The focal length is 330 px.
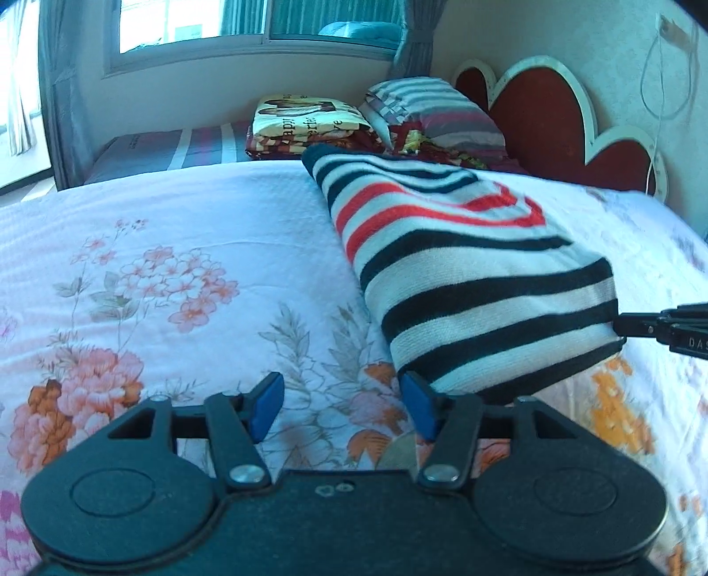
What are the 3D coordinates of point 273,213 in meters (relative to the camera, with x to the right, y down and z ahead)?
(-0.064, -0.080, 0.289)

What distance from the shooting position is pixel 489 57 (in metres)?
1.345

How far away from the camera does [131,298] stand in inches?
7.56

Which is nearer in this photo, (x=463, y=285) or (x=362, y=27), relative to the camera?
(x=463, y=285)

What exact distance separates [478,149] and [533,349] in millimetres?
1293

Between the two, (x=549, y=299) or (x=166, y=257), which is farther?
(x=166, y=257)

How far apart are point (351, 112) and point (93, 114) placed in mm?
1308

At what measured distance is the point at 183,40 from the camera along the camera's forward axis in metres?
1.081

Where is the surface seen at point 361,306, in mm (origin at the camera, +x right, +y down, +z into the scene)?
(12, 3, 217)

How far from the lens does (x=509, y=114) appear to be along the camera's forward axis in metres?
1.304

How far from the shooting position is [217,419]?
85 millimetres

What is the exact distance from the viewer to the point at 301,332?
19.5 cm

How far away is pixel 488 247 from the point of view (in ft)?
0.727

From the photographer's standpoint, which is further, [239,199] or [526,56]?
[526,56]

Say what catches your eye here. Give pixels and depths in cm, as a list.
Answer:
- floral pink bedspread (168,266): 22.1 cm

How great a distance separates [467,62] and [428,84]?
1.594 ft

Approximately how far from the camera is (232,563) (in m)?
0.039

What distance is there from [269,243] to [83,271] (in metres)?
0.159
